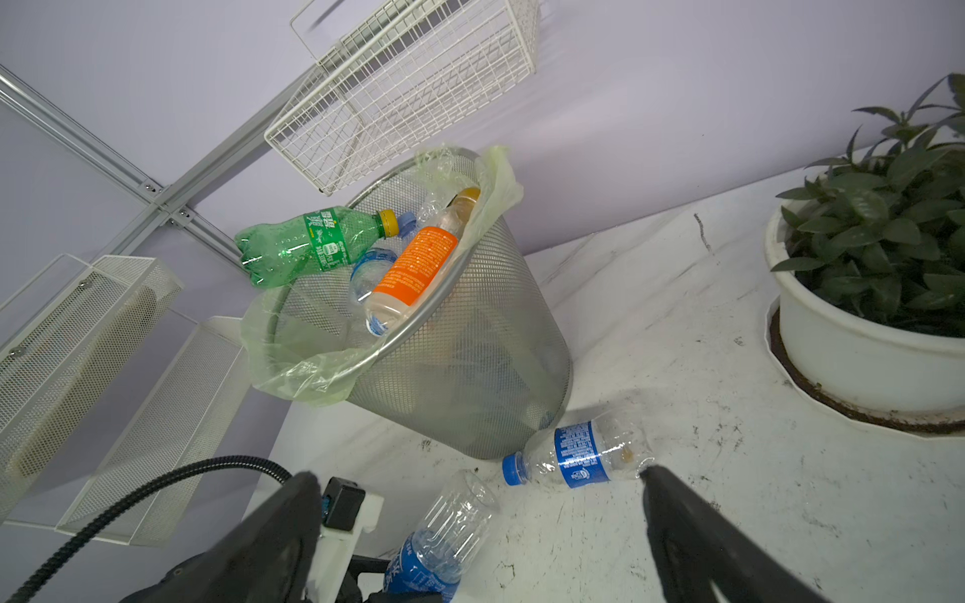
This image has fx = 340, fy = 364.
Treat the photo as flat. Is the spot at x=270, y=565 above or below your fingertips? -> below
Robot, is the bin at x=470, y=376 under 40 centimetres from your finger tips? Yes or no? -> yes
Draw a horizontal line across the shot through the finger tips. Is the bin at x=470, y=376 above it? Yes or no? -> yes
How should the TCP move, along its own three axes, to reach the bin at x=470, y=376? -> 0.2 centimetres left, 10.6 centimetres down, 17.1 centimetres forward
